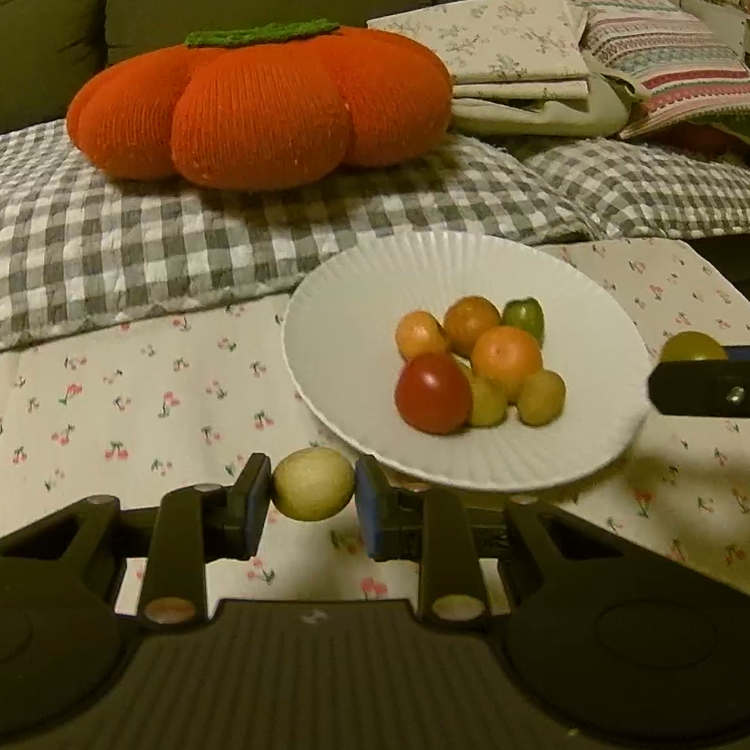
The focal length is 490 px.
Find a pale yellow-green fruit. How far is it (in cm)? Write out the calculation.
Position in the image: (314, 485)
Edges: (313, 446), (313, 522)
Span in the image = 522 − 446 = 76 px
Real span ≈ 2.3 cm
Distance = focal length × real span / span in the image = 490 × 2.3 / 76 = 14.8 cm
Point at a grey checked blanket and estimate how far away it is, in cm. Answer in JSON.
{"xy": [70, 251], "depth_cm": 32.6}
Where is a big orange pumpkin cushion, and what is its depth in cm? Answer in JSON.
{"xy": [261, 113], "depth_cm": 30.0}
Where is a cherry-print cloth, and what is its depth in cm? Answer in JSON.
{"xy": [57, 422], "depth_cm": 27.1}
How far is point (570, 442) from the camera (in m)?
0.213
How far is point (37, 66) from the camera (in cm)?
61.8
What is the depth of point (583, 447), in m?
0.205
